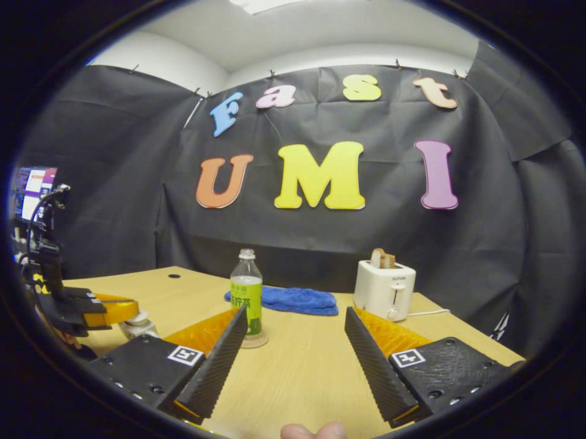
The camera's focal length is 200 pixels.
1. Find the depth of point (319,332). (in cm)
About 34.2 cm from the camera.
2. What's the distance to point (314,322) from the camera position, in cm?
The camera is 39.1 cm from point (314,322).
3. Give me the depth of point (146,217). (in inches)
The depth is 32.7 in.
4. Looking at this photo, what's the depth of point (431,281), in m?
0.475 m.
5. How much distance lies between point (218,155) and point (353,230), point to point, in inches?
About 29.4 in.
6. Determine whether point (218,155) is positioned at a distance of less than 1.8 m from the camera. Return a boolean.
True
